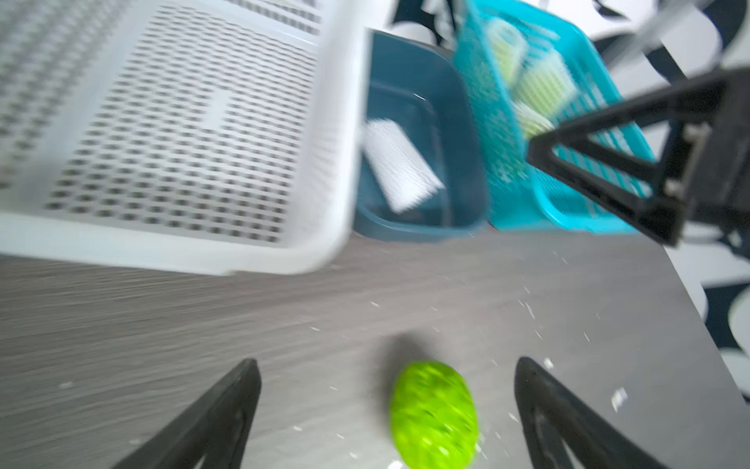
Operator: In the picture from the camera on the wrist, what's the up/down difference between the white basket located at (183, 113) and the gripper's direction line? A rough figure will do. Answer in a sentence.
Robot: In the gripper's frame, the white basket located at (183, 113) sits relative to its pointing line, up or down, at 64 mm up.
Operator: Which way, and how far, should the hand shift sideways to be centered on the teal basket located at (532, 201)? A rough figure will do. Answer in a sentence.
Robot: The left/right displacement of the teal basket located at (532, 201) relative to the tool tip is 152 mm right.
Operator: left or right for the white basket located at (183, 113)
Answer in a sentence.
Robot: For alignment with the white basket located at (183, 113), the direction of travel is left.
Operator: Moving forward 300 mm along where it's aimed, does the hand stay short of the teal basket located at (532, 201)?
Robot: no
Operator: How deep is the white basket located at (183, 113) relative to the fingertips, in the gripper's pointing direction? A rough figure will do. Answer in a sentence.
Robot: To be level with the white basket located at (183, 113), the gripper must still advance 222 mm.
